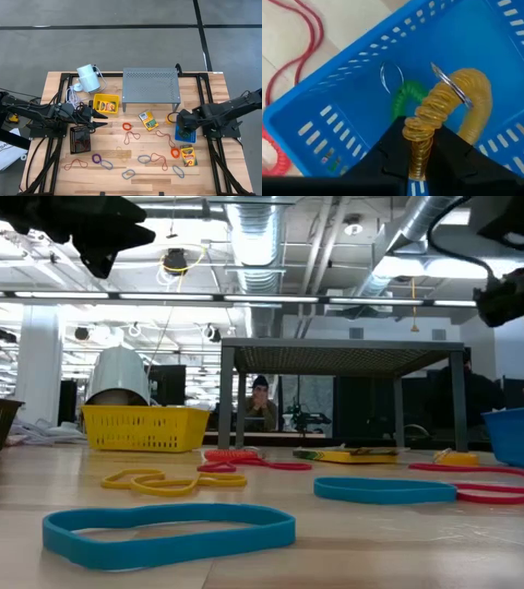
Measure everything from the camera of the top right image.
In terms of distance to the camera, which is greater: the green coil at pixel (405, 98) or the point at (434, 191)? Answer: It would be the green coil at pixel (405, 98).
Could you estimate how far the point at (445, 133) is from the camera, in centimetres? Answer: Its depth is about 9 cm.
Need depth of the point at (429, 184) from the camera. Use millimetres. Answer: Depth: 88 mm.
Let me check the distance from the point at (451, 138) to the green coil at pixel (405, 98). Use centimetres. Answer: 9 cm
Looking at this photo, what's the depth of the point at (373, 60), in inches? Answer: Close to 7 in.
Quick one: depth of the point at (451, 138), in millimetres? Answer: Looks like 82 mm.
